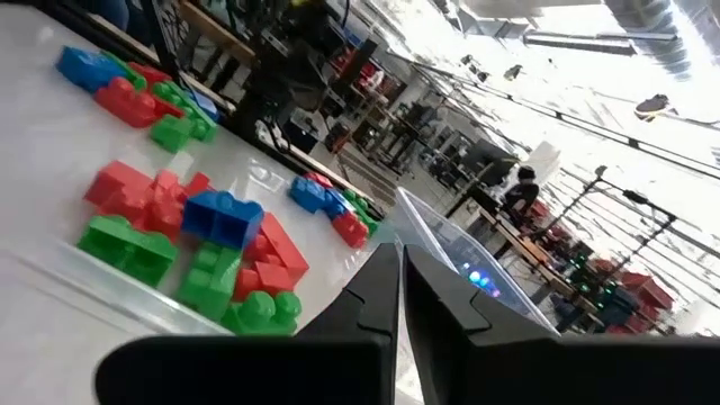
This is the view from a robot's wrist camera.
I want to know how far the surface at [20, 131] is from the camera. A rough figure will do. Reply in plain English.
The camera is separated from the surface at [20, 131] by 0.3 m.
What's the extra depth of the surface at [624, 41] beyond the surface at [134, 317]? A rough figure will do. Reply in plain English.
Relative to the camera, the surface at [624, 41] is deeper than the surface at [134, 317] by 2.8 m.
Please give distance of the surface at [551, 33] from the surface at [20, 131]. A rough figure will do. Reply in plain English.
Between the surface at [551, 33] and the surface at [20, 131], the distance is 4.4 m.
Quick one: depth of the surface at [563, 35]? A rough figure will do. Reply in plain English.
The depth of the surface at [563, 35] is 3.6 m.
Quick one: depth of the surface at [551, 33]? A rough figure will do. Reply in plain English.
The z-distance from the camera to the surface at [551, 33] is 3.7 m.
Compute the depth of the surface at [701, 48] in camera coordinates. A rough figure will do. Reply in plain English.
The surface at [701, 48] is at a depth of 2.3 m.
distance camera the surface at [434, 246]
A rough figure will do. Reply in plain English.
The estimated depth of the surface at [434, 246] from the camera is 0.4 m.
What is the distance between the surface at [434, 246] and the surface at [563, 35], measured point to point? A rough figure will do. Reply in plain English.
The distance separating the surface at [434, 246] and the surface at [563, 35] is roughly 4.1 m.
